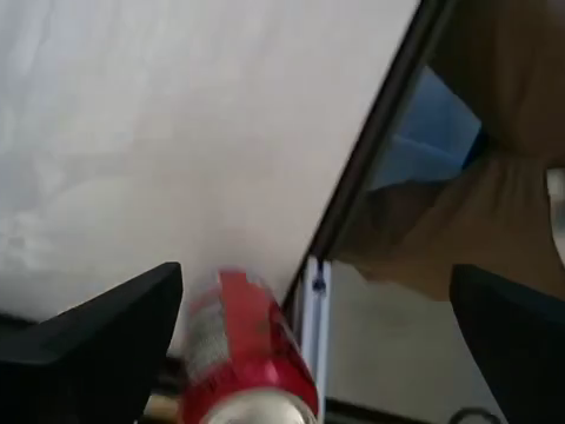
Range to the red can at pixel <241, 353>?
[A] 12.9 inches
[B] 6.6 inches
B
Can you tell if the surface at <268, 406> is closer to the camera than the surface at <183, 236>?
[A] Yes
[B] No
A
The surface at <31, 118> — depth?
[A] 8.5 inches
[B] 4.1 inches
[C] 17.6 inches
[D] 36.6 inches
A
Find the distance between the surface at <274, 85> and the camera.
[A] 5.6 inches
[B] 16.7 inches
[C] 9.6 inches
C
